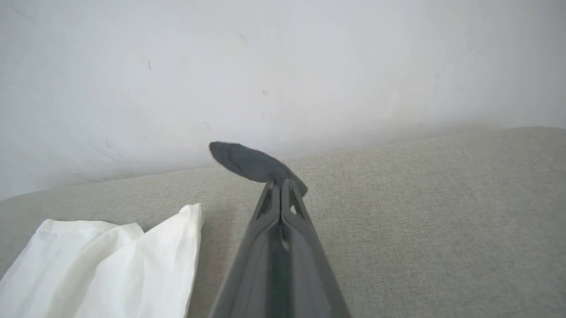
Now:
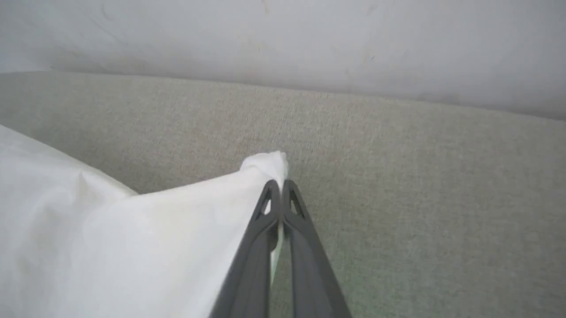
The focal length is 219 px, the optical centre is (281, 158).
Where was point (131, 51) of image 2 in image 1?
[125, 162]
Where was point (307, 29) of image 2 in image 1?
[233, 130]
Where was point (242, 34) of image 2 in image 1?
[196, 139]
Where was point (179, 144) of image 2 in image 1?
[158, 205]
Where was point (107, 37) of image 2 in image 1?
[108, 155]
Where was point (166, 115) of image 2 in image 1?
[149, 192]
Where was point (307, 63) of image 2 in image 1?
hidden
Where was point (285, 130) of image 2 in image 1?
[221, 184]
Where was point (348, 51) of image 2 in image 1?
[260, 137]
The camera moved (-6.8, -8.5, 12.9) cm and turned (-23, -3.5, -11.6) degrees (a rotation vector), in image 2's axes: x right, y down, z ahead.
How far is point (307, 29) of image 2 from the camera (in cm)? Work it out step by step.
Same point in image 1: (233, 130)
Lens distortion: small
With the camera's turn undone = (233, 130) rotated by (23, 3.5, 11.6) degrees = (258, 22)
Disparity in x = 258 − 307 = -49 px
Pixels from centre = 258 − 281 = -23 px
Depth = (focal length × move right − pixels from centre × move ahead) / disparity = (219 × (-6.8) − (-23) × 12.9) / (-49) = (-1489.2 − (-296.7)) / (-49) = -1192.5 / (-49) = 24.3 cm
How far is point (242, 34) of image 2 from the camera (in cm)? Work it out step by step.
Same point in image 1: (196, 139)
Lens distortion: small
With the camera's turn undone = (196, 139) rotated by (23, 3.5, 11.6) degrees = (216, 25)
Disparity in x = 216 − 242 = -26 px
Pixels from centre = 216 − 281 = -65 px
Depth = (focal length × move right − pixels from centre × move ahead) / disparity = (219 × (-6.8) − (-65) × 12.9) / (-26) = (-1489.2 − (-838.5)) / (-26) = -650.7 / (-26) = 25.0 cm
